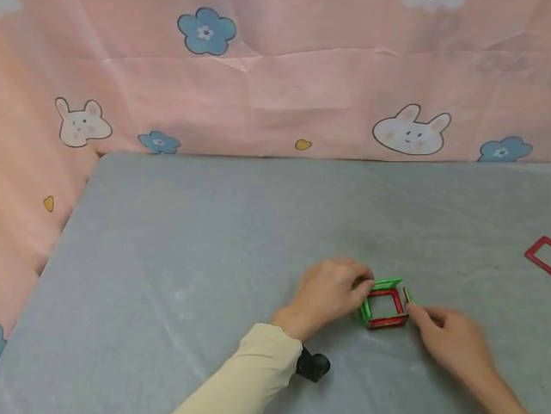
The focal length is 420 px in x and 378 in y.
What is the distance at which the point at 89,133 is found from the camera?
0.816 m

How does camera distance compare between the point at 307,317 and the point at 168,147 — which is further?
the point at 168,147

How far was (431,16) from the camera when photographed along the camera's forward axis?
530 millimetres

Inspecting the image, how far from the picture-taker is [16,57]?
2.051ft

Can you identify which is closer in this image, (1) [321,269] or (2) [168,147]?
(1) [321,269]

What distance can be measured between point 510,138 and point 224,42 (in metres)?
0.502

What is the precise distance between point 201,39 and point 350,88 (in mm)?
243

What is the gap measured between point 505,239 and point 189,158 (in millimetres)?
588

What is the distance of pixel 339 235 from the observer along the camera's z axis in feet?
2.268

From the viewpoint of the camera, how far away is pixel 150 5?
0.576 m

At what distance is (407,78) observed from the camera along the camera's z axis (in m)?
0.615

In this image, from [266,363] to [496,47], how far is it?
546 millimetres

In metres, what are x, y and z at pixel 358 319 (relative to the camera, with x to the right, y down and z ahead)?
(0.122, 0.181, 0.615)

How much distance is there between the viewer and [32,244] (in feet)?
2.282

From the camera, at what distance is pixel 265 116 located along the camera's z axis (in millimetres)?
705

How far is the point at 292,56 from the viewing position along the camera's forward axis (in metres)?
0.608

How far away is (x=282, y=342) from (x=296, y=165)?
400 millimetres

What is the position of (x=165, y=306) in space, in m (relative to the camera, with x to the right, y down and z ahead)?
(-0.169, 0.168, 0.659)

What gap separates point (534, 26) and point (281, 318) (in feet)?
1.753

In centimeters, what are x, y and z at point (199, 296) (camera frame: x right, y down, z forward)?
(-11.7, 15.2, 66.2)
